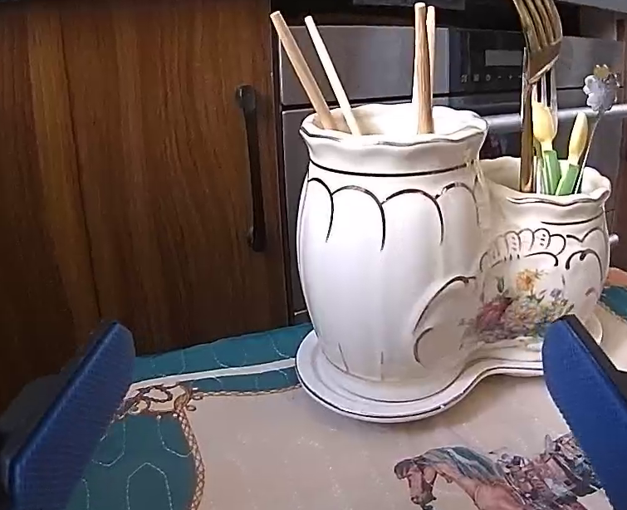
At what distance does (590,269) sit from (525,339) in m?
0.05

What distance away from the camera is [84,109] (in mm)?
376

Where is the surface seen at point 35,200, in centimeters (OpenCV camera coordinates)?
(-23.4, -3.9, 38.3)

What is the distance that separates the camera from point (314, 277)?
0.754 ft

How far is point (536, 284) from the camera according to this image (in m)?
0.23

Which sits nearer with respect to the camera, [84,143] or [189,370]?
[189,370]

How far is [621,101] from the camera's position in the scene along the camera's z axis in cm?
69.4

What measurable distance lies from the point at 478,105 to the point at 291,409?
1.433 feet

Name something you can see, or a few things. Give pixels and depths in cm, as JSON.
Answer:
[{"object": "flower-topped silver spoon", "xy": [600, 89], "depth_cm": 25.5}, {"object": "gold fork", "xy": [531, 14], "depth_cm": 17.5}, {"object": "white double ceramic utensil holder", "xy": [448, 255], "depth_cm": 20.7}]

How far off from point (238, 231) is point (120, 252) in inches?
4.42

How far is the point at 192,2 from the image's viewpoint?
0.38 metres

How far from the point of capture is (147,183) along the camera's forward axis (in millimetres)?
422

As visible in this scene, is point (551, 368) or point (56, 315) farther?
point (56, 315)

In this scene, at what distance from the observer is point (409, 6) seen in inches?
23.32

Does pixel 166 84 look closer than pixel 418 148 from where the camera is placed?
No

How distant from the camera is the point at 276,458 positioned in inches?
9.33

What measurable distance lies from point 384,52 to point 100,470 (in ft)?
1.44

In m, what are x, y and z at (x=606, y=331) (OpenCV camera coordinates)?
(0.198, 0.058, 0.306)
